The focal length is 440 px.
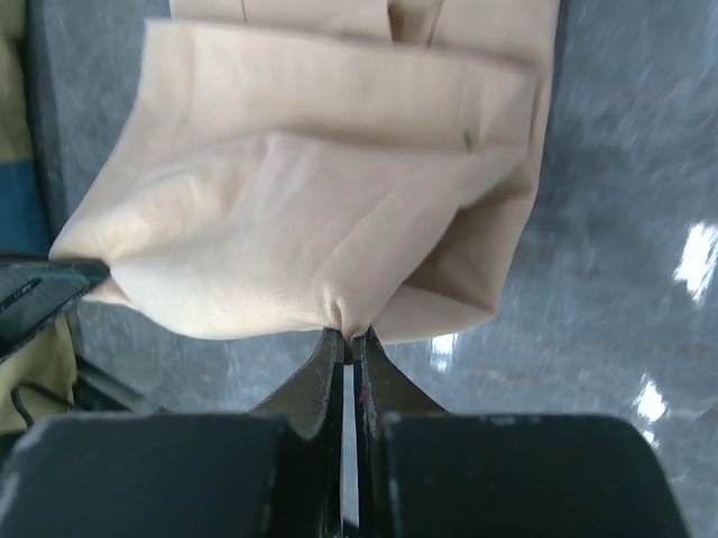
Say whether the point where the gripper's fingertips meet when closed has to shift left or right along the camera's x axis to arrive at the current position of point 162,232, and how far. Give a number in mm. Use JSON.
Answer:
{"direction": "left", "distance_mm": 119}

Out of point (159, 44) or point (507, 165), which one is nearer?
point (507, 165)

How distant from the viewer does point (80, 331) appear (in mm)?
537

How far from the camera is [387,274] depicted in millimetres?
160

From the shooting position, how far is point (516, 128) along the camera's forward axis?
0.705 feet

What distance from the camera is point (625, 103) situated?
0.642 feet

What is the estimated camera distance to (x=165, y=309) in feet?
0.776

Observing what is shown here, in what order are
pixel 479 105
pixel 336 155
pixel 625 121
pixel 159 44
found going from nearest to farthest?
pixel 625 121 < pixel 479 105 < pixel 336 155 < pixel 159 44

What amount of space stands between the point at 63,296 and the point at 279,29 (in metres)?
0.213

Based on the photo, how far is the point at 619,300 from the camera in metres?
0.214

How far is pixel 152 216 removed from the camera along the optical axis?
27.0 centimetres

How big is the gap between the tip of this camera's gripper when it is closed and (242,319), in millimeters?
68

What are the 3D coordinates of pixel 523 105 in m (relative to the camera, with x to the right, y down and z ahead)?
(0.081, -0.080, 0.211)

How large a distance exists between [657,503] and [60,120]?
1.864ft

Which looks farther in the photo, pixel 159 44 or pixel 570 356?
pixel 159 44

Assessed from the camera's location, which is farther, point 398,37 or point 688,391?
point 398,37

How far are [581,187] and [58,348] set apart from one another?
610 mm

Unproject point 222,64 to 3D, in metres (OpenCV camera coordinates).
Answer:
(-0.089, -0.137, 0.290)

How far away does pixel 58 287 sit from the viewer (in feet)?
0.877

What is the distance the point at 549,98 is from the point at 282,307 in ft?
0.524

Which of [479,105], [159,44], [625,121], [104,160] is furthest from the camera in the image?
[104,160]

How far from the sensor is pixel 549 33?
202 millimetres

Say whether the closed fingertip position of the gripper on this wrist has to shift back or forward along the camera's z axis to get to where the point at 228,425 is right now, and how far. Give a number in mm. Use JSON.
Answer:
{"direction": "back", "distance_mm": 115}

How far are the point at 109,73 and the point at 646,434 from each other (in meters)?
0.488

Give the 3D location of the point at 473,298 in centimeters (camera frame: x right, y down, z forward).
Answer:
(6.2, 1.5, 23.2)

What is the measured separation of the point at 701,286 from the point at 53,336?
0.645m

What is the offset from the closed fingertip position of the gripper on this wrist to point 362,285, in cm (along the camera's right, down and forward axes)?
(0.4, -1.5, 0.4)
